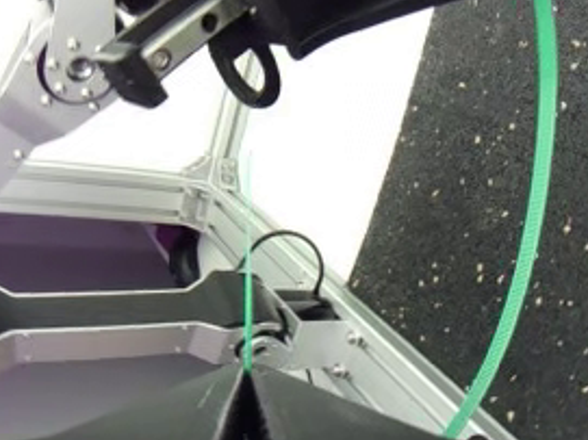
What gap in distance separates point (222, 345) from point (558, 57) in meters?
0.36

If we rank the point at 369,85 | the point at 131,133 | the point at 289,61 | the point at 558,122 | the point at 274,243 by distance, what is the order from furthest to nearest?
the point at 131,133
the point at 289,61
the point at 274,243
the point at 369,85
the point at 558,122

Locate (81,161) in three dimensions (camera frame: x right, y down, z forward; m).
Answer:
(-0.324, -0.093, 0.704)

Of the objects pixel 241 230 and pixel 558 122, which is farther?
pixel 241 230

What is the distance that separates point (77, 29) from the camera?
20.4 cm

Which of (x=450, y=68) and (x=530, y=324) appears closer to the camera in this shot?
(x=530, y=324)

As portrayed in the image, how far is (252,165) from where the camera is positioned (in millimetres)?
748

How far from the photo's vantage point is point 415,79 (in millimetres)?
456

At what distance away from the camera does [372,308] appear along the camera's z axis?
484mm

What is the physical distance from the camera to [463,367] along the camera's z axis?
1.258ft

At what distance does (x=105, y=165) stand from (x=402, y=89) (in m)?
0.46

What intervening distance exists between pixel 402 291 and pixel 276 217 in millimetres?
265

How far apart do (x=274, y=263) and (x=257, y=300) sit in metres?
0.14

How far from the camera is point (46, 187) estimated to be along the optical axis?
0.65 meters

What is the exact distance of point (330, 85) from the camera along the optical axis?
595 millimetres

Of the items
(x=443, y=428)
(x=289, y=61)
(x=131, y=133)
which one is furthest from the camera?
(x=131, y=133)

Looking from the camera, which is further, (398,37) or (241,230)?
(241,230)

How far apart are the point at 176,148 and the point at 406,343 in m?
0.51

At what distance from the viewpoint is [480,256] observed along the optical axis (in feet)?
1.26

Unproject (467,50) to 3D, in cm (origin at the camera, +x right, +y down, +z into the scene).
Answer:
(15.5, -15.0, 40.2)

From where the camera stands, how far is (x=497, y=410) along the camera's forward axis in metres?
0.35

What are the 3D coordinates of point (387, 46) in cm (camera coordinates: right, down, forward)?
(10.4, -19.0, 51.1)

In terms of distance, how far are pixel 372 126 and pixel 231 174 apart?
316mm
